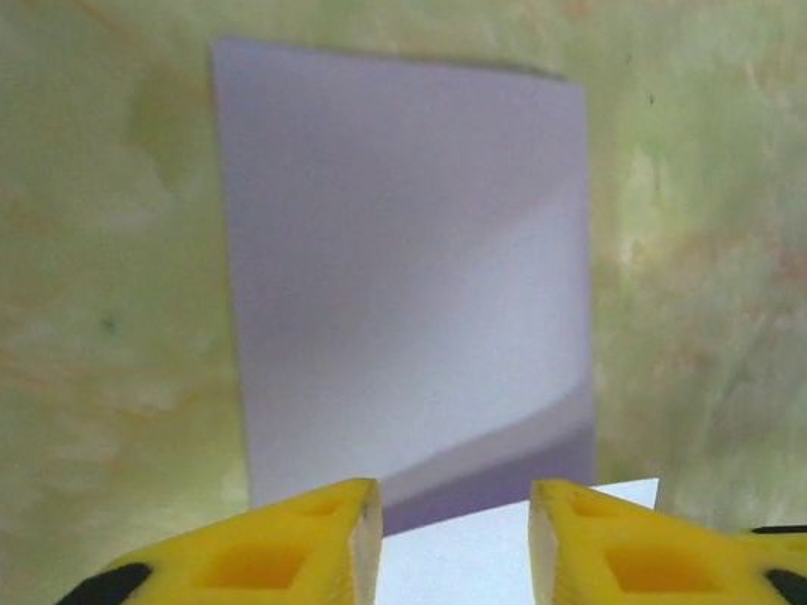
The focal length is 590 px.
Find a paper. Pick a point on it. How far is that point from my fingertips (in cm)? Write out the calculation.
Where the fingertips would meet: at (454, 471), depth ≈ 9.5 cm
Paper: at (406, 199), depth ≈ 13.4 cm
Ahead = object depth - fingertip depth = 13.4 - 9.5 = 3.9 cm
Right of the fingertips ≈ -1.0 cm
Down from the fingertips ≈ -4.9 cm
Total distance = sqrt(ahead^2 + right^2 + down^2) = sqrt(3.9^2 + (-1.0)^2 + (-4.9)^2) = 6.3 cm
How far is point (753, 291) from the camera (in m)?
0.246
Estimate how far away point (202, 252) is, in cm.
10.6
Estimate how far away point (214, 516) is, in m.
0.109
